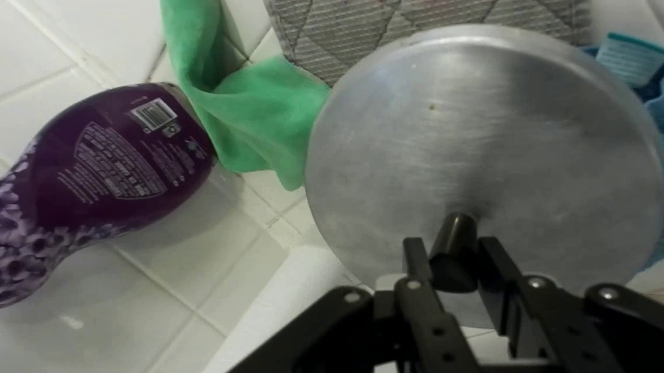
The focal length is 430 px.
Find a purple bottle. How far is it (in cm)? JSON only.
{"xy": [117, 152], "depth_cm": 30.3}
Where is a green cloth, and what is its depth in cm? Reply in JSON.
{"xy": [257, 117], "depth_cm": 28.9}
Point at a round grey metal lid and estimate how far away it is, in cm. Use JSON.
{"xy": [496, 134], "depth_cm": 15.6}
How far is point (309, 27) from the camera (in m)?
0.276
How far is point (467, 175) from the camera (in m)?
0.168
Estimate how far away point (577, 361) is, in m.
0.088
